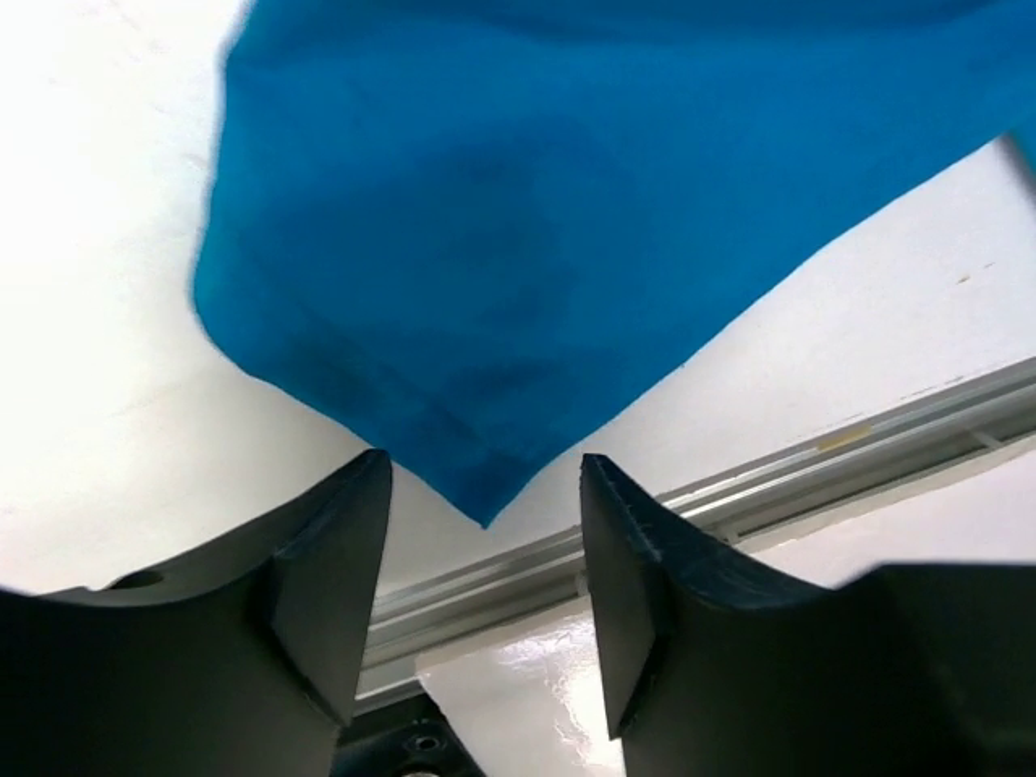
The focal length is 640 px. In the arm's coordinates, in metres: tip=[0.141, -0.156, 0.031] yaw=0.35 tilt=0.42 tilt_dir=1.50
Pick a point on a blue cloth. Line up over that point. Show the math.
Blue cloth: at (491, 211)
Going straight down, the gripper lands at: (471, 416)
Offset right in the picture ≈ 0.006 m
Offset up in the picture ≈ 0.053 m
Picture right, in the arm's axes = (cos(yaw), sin(yaw)) = (cos(0.35), sin(0.35)) = (0.939, 0.343)
Picture up, in the arm's axes = (-sin(yaw), cos(yaw)) = (-0.343, 0.939)
Move = offset right * picture right + offset up * picture up = 0.006 * (0.939, 0.343) + 0.053 * (-0.343, 0.939) = (-0.013, 0.052) m
Target = tip + move = (0.141, -0.156) + (-0.013, 0.052) = (0.128, -0.104) m
Distance to move = sqrt((-0.013)^2 + 0.052^2) = 0.054 m
Already lined up (within 0.02 m)? 0.054 >= 0.02, so no
